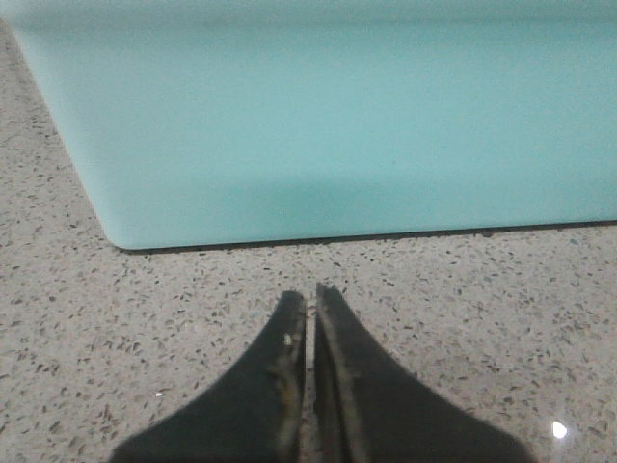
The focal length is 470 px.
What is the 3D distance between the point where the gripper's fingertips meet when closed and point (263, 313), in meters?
0.05

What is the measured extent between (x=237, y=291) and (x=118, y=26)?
0.303 ft

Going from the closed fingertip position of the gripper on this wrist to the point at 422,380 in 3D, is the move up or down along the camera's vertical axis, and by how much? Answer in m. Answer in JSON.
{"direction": "down", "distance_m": 0.018}

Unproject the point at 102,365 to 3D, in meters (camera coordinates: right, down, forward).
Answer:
(-0.063, 0.047, 0.147)

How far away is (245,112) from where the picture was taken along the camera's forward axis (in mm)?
147

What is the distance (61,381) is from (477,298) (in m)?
0.14

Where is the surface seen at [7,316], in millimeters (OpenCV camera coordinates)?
(-101, 35, 161)

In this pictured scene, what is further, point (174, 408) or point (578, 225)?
point (578, 225)

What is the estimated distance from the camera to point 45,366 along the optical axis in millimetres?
146

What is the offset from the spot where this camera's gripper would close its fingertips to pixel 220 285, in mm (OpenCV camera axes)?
(-32, -7, 57)

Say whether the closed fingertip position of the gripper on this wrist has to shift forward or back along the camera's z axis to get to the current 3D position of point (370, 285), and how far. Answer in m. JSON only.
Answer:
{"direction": "forward", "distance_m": 0.059}

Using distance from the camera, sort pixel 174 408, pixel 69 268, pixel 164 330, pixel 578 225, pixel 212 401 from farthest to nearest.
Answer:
pixel 578 225
pixel 69 268
pixel 164 330
pixel 174 408
pixel 212 401

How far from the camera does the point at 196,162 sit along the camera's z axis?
15.7cm

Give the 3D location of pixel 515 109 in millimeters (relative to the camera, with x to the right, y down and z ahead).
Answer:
(68, -34, 157)

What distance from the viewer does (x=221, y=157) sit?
157 millimetres

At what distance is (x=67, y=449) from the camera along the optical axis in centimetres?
12.8

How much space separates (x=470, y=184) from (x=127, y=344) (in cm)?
13.1

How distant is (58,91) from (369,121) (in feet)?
0.31

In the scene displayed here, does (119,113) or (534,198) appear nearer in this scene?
(119,113)

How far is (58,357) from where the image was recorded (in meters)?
0.15

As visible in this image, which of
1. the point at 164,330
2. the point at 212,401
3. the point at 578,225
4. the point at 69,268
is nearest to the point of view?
the point at 212,401

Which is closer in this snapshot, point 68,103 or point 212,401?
point 212,401

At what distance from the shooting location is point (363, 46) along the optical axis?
5.42 inches

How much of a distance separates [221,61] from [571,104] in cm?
11.4

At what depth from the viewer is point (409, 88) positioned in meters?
0.15

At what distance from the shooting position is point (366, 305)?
16.7 centimetres

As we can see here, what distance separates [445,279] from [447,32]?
0.09m
